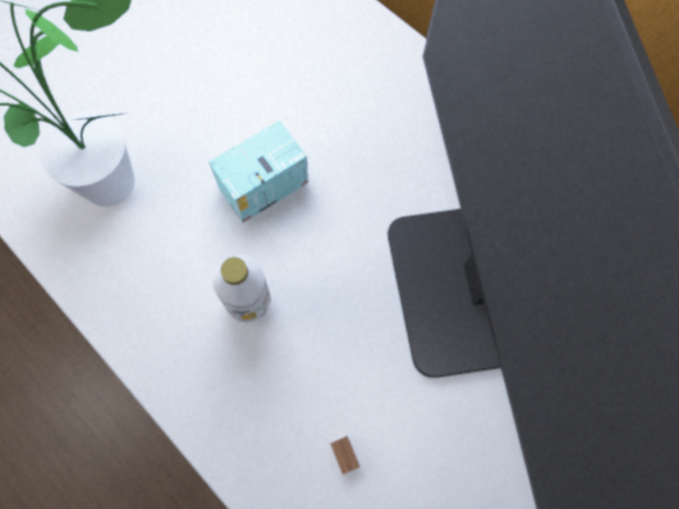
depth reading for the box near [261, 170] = 29.3 inches
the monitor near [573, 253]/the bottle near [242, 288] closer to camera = the monitor
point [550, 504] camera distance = 22.4 inches
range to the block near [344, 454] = 27.3 inches
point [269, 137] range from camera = 30.0 inches
